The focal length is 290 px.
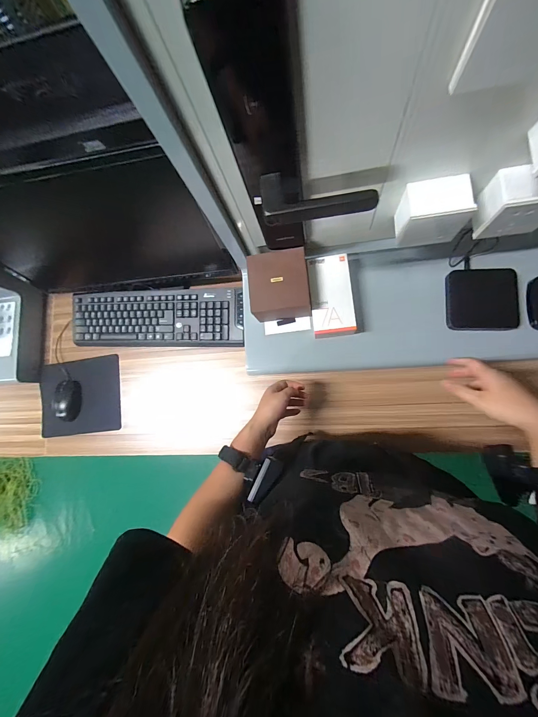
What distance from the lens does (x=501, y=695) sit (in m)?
0.14

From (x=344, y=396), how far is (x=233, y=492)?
13.87 inches

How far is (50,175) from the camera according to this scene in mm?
655

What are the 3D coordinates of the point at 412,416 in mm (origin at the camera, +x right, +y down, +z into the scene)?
(317, 128, 630)

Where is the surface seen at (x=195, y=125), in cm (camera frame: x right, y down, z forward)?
(-8.3, -26.2, 32.2)

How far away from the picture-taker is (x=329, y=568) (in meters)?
0.19

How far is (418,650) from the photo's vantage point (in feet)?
0.51

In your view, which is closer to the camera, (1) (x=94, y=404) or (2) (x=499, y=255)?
(2) (x=499, y=255)

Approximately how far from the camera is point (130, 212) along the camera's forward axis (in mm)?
822

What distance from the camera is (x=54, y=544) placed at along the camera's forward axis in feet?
5.74

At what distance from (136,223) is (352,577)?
96.7 centimetres

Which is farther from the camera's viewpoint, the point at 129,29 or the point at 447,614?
the point at 129,29

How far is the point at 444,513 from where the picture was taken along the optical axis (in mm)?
247

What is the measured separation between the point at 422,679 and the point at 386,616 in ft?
0.09

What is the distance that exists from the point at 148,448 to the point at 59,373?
0.40m

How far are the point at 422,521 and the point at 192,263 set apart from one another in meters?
0.98

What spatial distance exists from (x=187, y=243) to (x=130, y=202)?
20.6 centimetres

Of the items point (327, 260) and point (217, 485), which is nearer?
point (217, 485)

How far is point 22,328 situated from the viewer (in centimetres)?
77.7

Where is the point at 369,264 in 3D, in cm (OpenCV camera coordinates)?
(21.0, -19.7, 59.9)

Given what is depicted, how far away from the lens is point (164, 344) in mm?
727

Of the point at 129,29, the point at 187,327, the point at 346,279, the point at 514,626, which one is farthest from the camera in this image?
the point at 187,327

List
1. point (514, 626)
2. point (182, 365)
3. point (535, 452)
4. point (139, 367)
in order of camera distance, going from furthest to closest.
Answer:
1. point (182, 365)
2. point (139, 367)
3. point (535, 452)
4. point (514, 626)
